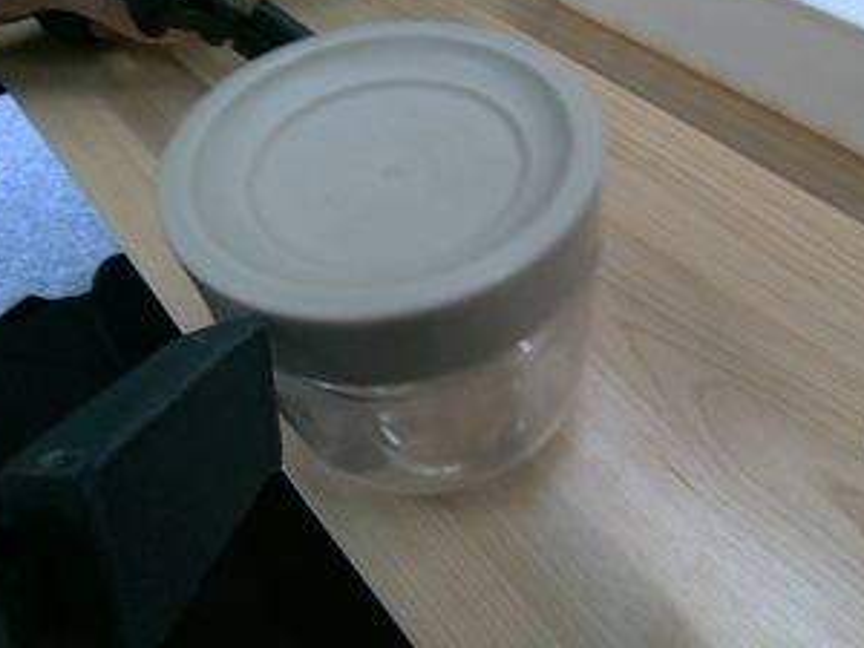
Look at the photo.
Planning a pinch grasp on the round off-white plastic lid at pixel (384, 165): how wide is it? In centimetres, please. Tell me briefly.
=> The true width of the round off-white plastic lid at pixel (384, 165) is 7.5 cm.
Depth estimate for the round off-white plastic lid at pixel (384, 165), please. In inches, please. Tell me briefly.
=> The depth of the round off-white plastic lid at pixel (384, 165) is 4.6 in.
